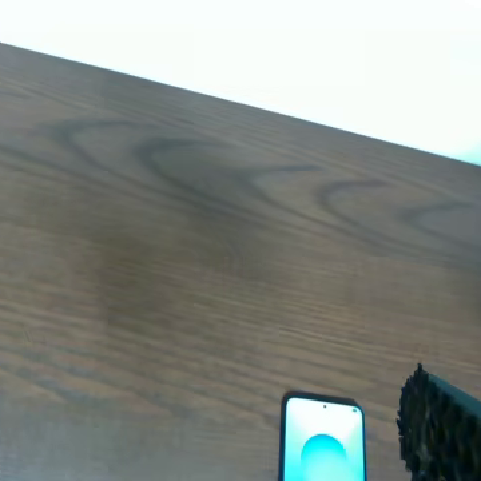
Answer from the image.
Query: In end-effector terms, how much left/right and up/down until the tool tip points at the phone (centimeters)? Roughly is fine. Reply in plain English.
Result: Before approaching the phone, the arm must first move 11 centimeters to the right and 24 centimeters down.
